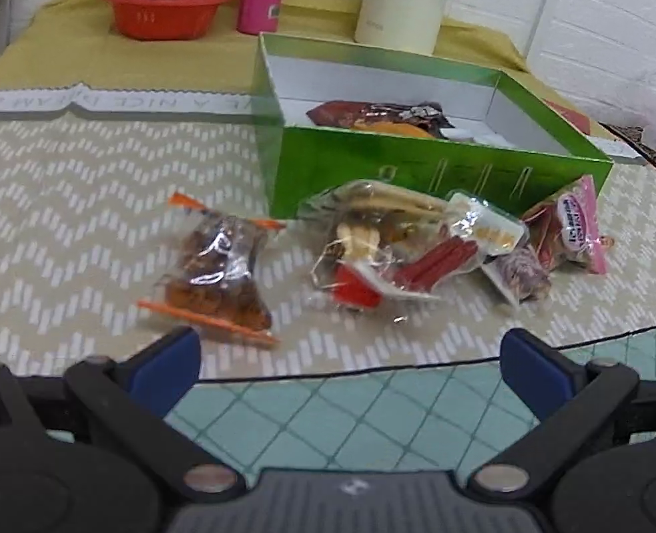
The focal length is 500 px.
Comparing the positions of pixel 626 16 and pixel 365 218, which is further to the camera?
pixel 626 16

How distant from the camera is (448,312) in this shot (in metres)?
0.29

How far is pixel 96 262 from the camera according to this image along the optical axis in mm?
269

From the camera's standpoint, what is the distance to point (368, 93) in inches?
19.61

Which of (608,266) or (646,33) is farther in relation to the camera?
(646,33)

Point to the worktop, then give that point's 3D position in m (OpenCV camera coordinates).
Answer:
(10, 203), at (-0.218, -0.037, 0.288)

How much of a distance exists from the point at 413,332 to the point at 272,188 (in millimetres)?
131

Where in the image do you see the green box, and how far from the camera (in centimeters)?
(430, 169), 32.9 centimeters

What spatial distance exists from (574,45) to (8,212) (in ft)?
3.42

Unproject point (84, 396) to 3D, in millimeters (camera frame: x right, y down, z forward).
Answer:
(-44, 24, 80)

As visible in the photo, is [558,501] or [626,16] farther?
[626,16]

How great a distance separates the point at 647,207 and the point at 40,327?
22.60 inches

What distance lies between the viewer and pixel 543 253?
1.078 feet

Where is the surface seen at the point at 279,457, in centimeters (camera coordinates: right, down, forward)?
(-2.1, 8.3, 20.5)

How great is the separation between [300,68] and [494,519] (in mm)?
477

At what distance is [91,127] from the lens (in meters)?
0.38

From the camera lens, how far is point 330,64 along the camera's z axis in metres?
0.47

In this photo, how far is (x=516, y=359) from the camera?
13.0cm

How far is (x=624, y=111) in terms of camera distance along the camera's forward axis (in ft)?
3.35
